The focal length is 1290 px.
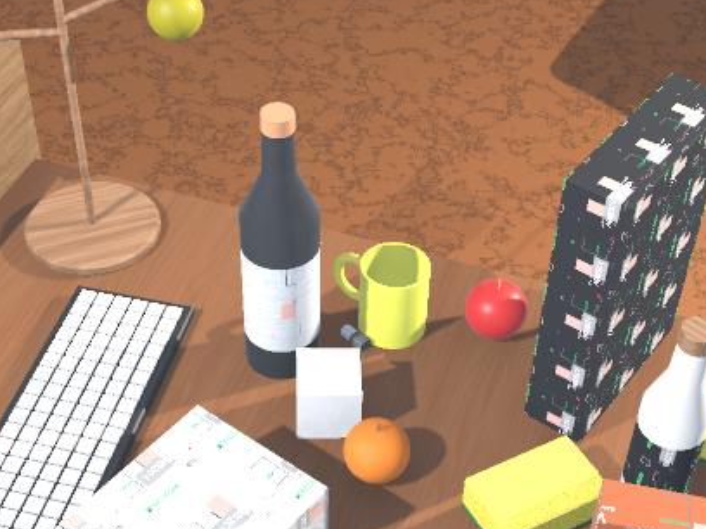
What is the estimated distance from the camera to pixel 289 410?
1271 millimetres

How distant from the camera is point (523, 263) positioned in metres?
2.55

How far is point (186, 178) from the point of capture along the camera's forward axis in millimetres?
2724

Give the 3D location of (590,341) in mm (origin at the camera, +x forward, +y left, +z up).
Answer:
(1161, -214, -69)

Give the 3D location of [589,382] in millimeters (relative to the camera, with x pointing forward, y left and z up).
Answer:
(1192, -218, -110)

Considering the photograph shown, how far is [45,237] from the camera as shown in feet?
4.70

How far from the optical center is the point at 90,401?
125.2 centimetres

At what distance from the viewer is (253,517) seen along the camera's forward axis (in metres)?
1.06

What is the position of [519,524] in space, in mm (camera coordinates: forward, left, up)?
(1127, -146, -228)

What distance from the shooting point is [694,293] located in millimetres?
2499

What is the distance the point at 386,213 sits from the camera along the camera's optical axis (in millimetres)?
2655

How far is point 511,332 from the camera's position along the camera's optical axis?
1.32 m
